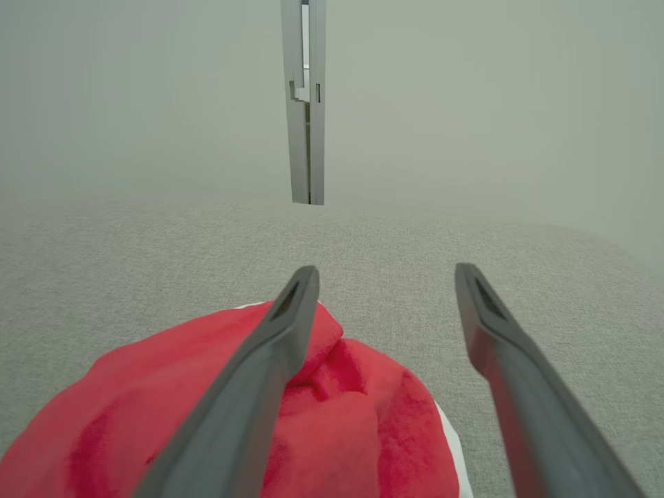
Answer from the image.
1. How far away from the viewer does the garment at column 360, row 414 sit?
14.2 cm
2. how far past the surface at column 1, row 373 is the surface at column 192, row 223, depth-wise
18.3 cm
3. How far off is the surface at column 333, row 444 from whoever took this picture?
12.6 cm
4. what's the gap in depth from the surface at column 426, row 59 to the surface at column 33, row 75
13.4 cm
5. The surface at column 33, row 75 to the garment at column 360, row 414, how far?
101.2 cm
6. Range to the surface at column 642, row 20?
53.9 cm
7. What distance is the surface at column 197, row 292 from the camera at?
31.0 cm
